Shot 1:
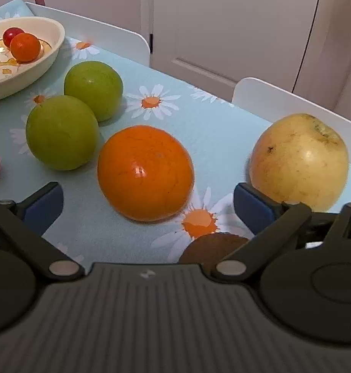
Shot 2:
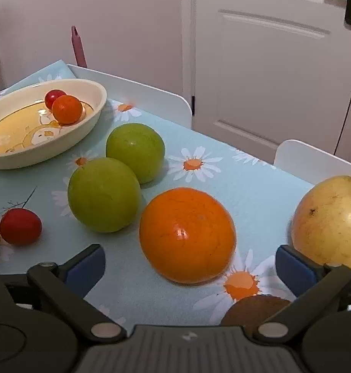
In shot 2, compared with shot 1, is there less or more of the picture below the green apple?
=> less
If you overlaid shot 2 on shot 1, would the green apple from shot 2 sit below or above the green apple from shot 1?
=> below
